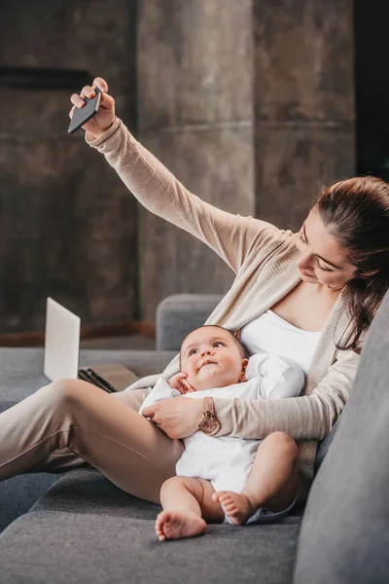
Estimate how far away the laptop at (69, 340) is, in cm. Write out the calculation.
Edges: (47, 297), (131, 382)
Actual size ≈ 36.6 cm
Size in pixels = sqrt((131 - 47)^2 + (382 - 297)^2) = 120 px
Focal length ≈ 870 px
Distance = focal length * actual size / size in pixels = 870 * 36.6 / 120 = 265.4 cm
